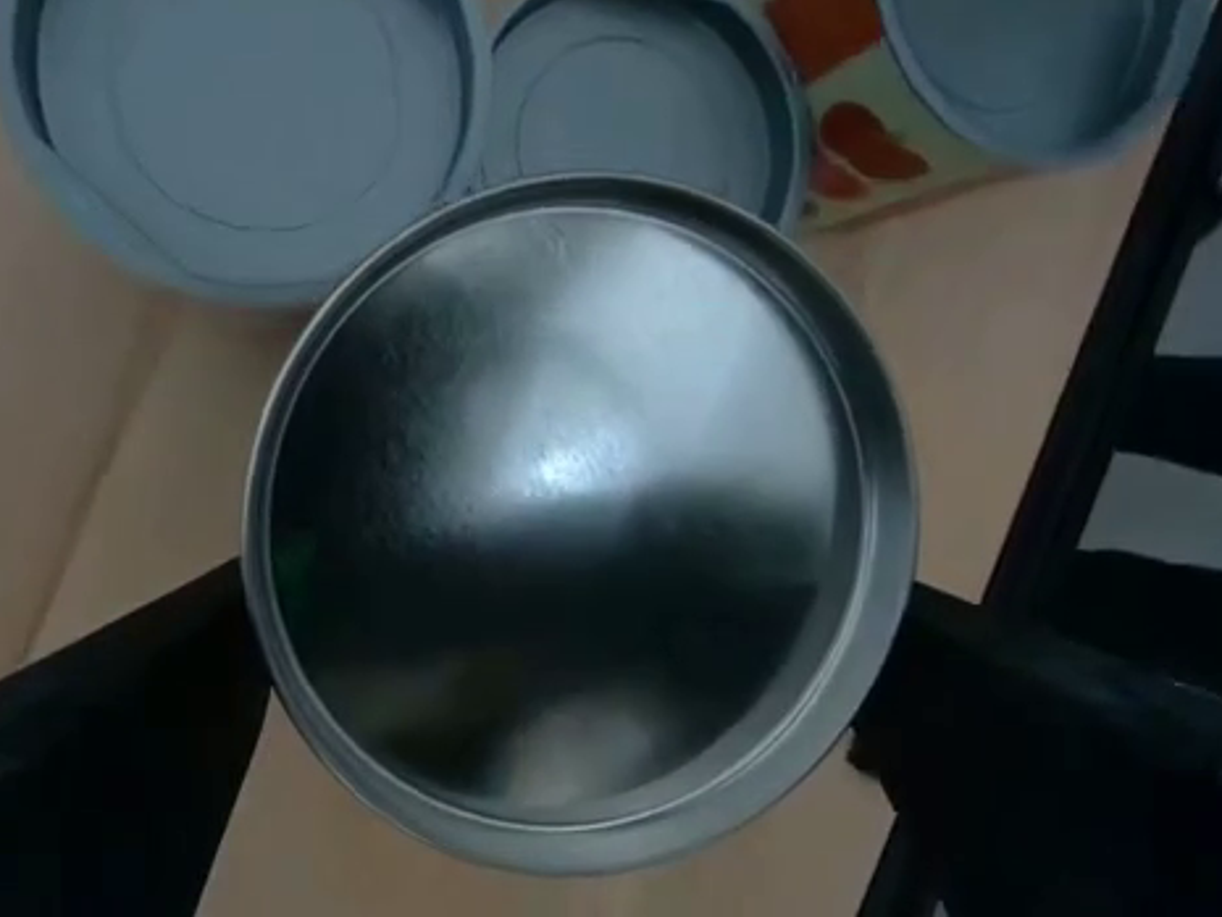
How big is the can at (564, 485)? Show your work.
True span ≈ 6.6 cm
Endpoints: (466, 201), (690, 846)
Span in the image = √((690 − 466)² + (846 − 201)²) = 683 px
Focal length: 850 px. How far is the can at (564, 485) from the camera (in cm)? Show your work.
Depth = focal length × true span ÷ span in the image = 850 × 6.6 ÷ 683 = 8.2 cm
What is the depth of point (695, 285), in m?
0.084
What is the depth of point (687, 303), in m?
0.084
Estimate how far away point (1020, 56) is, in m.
0.137
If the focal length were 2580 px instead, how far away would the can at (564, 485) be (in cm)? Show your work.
Depth = focal length × true span ÷ span in the image = 2580 × 6.6 ÷ 683 = 24.9 cm
